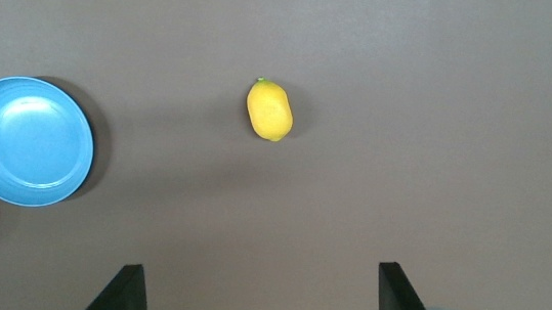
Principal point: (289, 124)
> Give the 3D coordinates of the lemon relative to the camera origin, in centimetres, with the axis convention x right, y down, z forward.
-2.4, -0.6, 55.6
